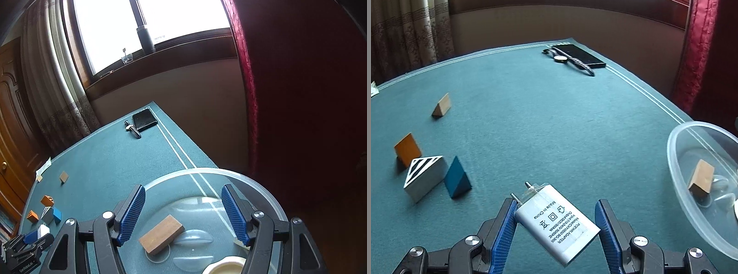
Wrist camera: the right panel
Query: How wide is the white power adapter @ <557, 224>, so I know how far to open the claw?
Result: 1.1 in
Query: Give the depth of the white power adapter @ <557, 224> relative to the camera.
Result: 3.9 in
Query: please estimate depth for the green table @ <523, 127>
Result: 10.5 in
